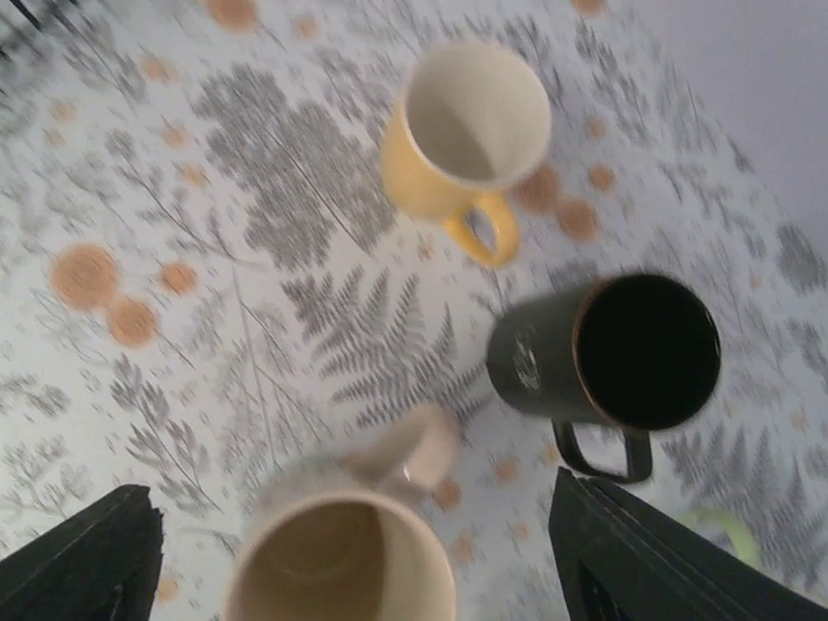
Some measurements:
sideways offset the glossy handle @ x=489, y=203 vs gripper
(in mm) Reply in plain English. Looks like 61 millimetres to the right.
What distance separates the floral cloth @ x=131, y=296 from the camera in mm? Reply in plain English. That's 342 millimetres.
Tell me whether the cream mug @ x=340, y=556 is left or right of the end effector. Reply in plain English. Going by the photo, left.
In this image, how far are the gripper's fingertips from the yellow mug @ x=470, y=123 in mm? Reply in plain English. About 295 millimetres from the yellow mug @ x=470, y=123.
How far past the fingertips, in the pointing direction, is the cream mug @ x=340, y=556 in mm? Reply in plain English. 167 millimetres more.
Gripper needs to go left or right to reach the floral cloth? Reply in plain English. Pretty sure it's left.
